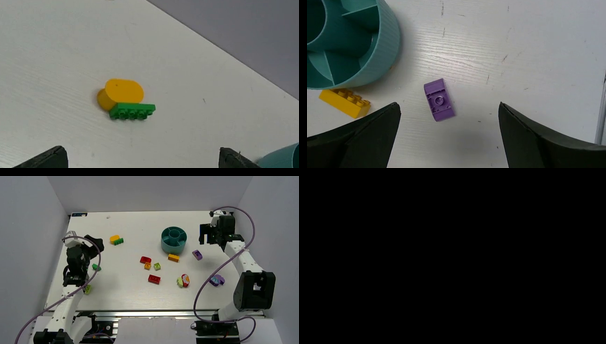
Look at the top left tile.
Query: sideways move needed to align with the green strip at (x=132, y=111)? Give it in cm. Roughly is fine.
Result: 2 centimeters left.
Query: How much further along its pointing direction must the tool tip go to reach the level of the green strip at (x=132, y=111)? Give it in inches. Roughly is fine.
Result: Around 7 inches.
